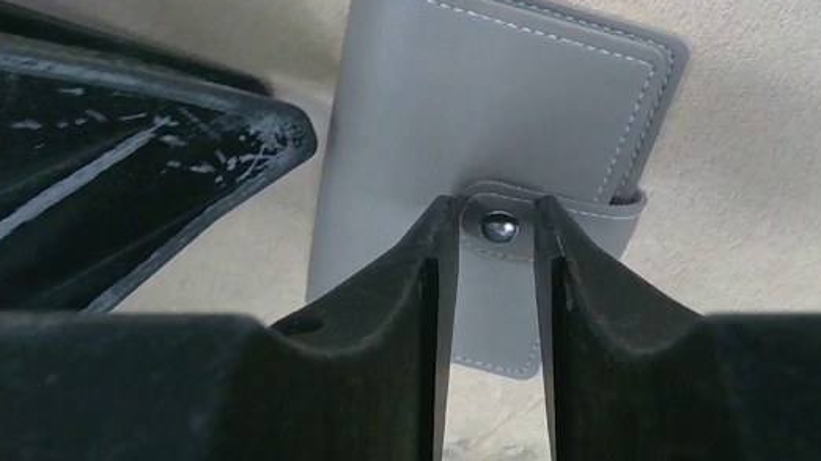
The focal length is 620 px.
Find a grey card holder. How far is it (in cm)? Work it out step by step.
Pixel: (493, 95)
Edge pixels: (331, 130), (638, 218)
Span in pixels = √((638 − 331)² + (218 − 130)²) = 319 px
Actual span ≈ 8.4 cm
Depth = focal length × actual span ÷ span in pixels = 620 × 8.4 ÷ 319 = 16.3 cm
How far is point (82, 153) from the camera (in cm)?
11.1
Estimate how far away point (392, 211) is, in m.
0.17
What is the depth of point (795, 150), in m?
0.16
